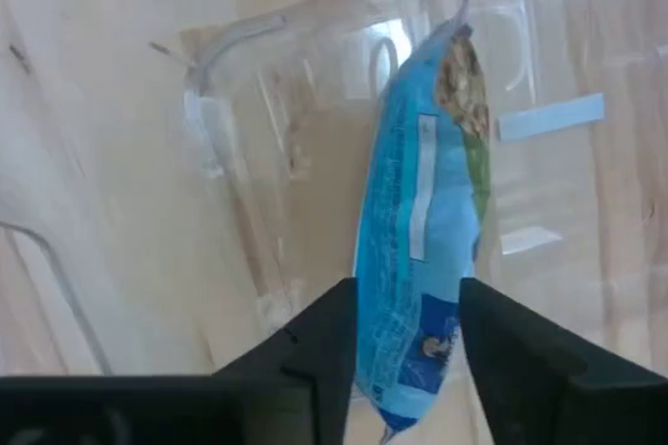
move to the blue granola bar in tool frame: 2mm right, 22mm up, 16mm forward
